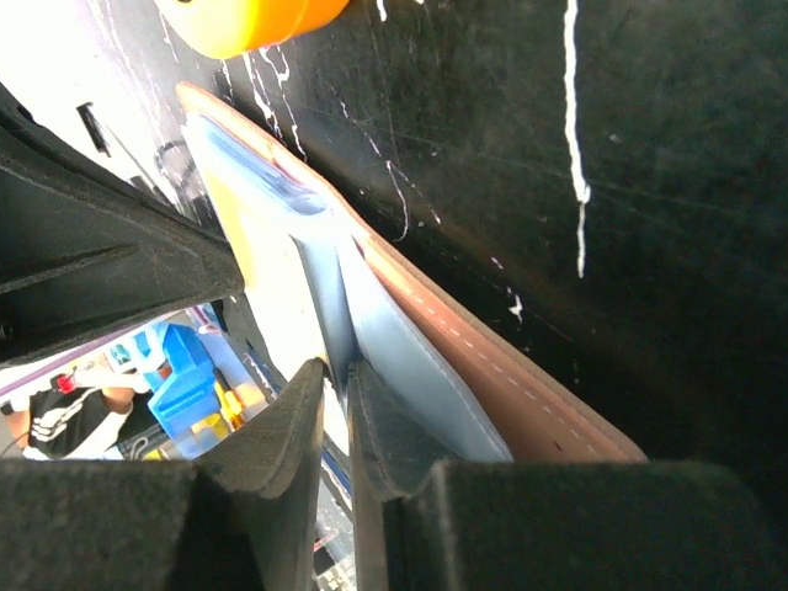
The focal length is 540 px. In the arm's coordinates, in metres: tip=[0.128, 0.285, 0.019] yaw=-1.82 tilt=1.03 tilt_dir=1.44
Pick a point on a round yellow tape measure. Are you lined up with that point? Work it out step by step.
Round yellow tape measure: at (225, 27)
Where the gripper would land, going straight down: (360, 354)
Offset right in the picture: about -0.008 m
Offset up in the picture: about 0.096 m
Picture right, in the arm's axes = (cos(yaw), sin(yaw)) = (cos(-1.82), sin(-1.82)) = (-0.247, -0.969)
Picture up, in the arm's axes = (-sin(yaw), cos(yaw)) = (0.969, -0.247)
Move = offset right * picture right + offset up * picture up = -0.008 * (-0.247, -0.969) + 0.096 * (0.969, -0.247) = (0.095, -0.016) m
Target = tip + move = (0.128, 0.285) + (0.095, -0.016) = (0.223, 0.269) m
Length of the move = sqrt(0.095^2 + (-0.016)^2) = 0.096 m
Lined up (within 0.02 m)? 0.096 >= 0.02, so no
